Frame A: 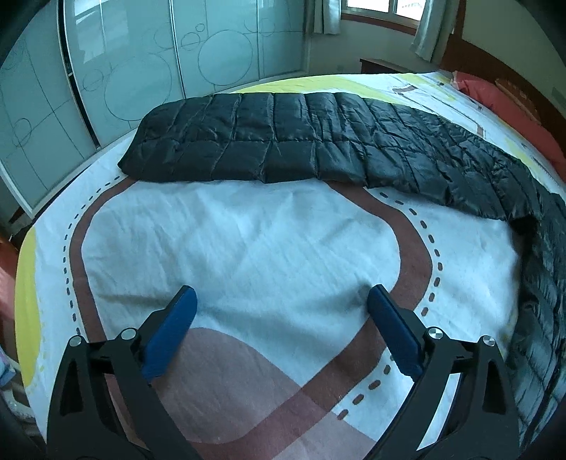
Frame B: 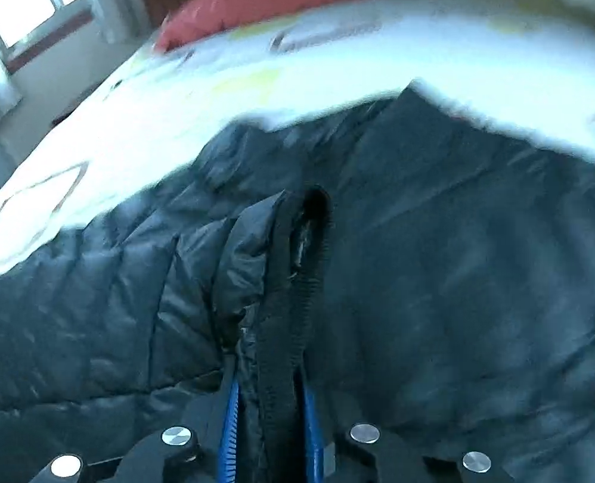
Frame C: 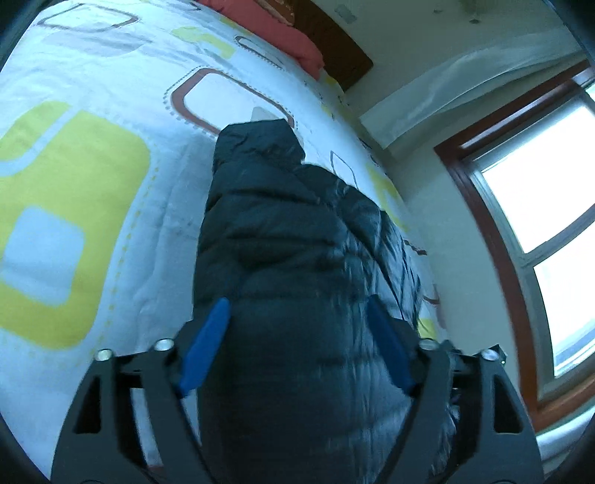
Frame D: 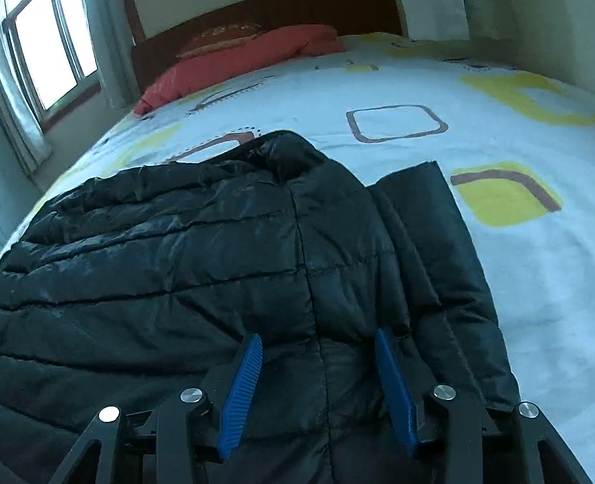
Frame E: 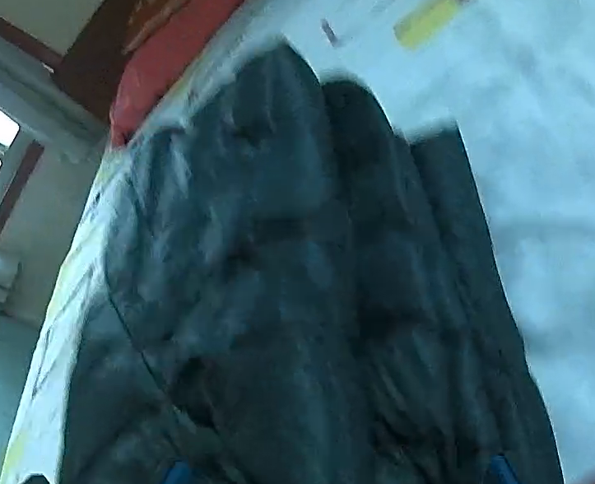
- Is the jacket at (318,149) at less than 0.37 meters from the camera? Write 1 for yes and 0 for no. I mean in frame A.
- 1
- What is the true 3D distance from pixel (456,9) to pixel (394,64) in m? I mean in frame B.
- About 0.402 meters.
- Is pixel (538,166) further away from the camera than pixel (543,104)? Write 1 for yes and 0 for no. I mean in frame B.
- 0
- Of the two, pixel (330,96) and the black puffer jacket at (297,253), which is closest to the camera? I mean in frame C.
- The black puffer jacket at (297,253).
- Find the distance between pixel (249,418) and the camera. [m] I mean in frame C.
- About 0.090 meters.
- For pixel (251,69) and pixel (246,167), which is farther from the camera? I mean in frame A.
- Pixel (251,69).
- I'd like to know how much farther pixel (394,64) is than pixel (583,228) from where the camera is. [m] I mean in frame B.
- About 0.245 meters.
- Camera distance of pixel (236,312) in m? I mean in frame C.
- About 0.124 meters.
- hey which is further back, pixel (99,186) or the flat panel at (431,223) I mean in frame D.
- Pixel (99,186).
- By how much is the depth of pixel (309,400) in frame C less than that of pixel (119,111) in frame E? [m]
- 1.412 meters.
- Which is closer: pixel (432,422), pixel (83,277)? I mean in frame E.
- Pixel (432,422).
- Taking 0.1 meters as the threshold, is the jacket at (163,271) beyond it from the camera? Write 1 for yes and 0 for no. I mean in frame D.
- 1
